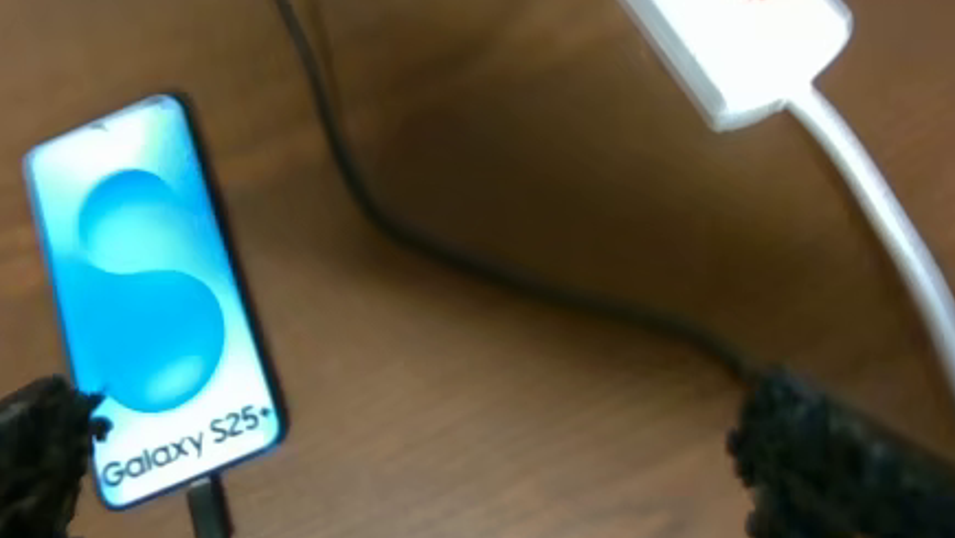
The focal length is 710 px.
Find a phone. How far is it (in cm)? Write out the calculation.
Location: (167, 354)
Opposite edges: (61, 326), (240, 271)
Span in the image = sqrt((240 - 61)^2 + (326 - 271)^2) = 187 px
Actual span: about 7.6 cm
Depth = focal length * actual span / span in the image = 710 * 7.6 / 187 = 28.9 cm
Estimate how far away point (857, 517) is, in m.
0.07
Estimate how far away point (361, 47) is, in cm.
32.2
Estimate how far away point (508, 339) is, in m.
0.27
